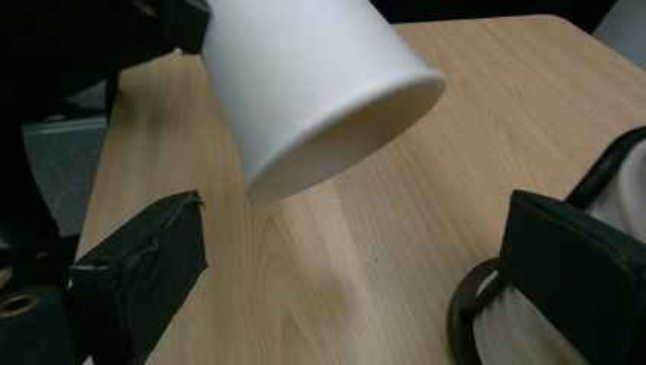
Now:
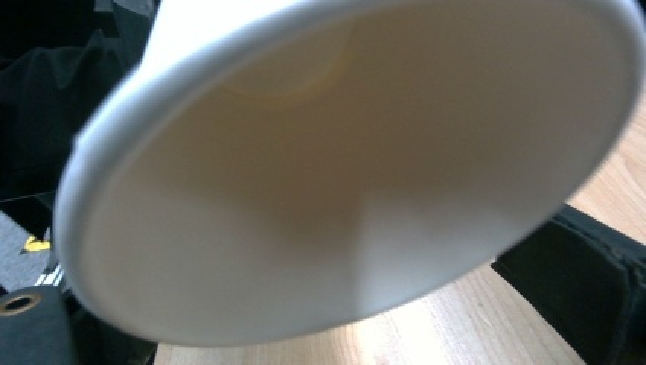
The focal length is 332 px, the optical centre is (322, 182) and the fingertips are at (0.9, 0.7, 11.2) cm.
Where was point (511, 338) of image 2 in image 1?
[396, 288]
